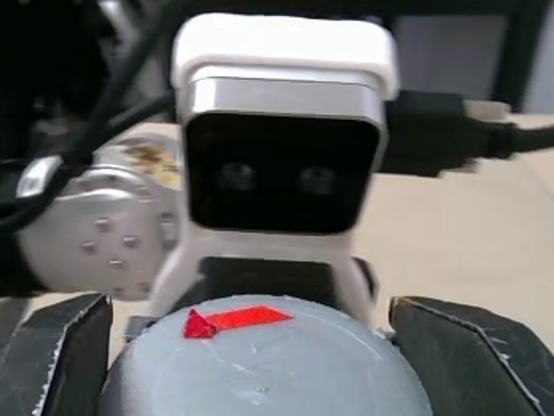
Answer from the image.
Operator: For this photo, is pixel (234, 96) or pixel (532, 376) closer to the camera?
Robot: Pixel (532, 376)
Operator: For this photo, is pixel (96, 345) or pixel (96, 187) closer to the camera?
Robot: Pixel (96, 345)
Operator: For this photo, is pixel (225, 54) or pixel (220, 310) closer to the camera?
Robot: Pixel (220, 310)
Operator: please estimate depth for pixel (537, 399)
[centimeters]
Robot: 6.8 centimeters
